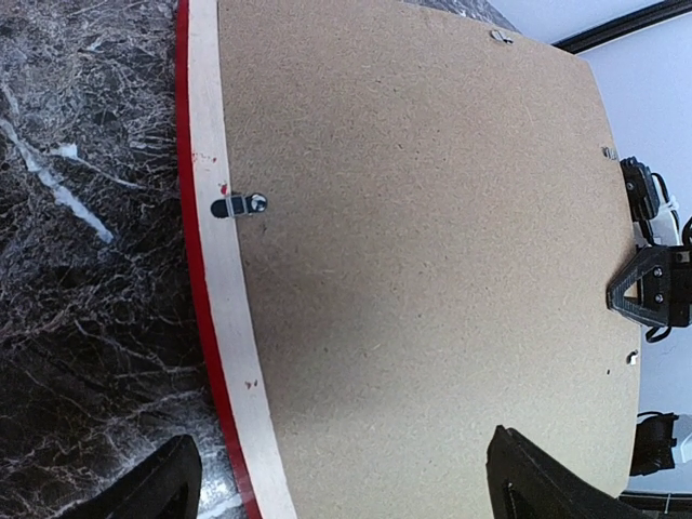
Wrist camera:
The z-distance from the camera to the surface at (382, 141) is 16 centimetres.
The surface at (184, 291) has a depth from the camera of 14 centimetres.
The picture puts the surface at (546, 439) at a depth of 18 centimetres.
From where the picture was taken, the surface at (490, 426) is about 17 centimetres away.
The distance of the surface at (85, 409) from the surface at (95, 80) is about 13 centimetres.
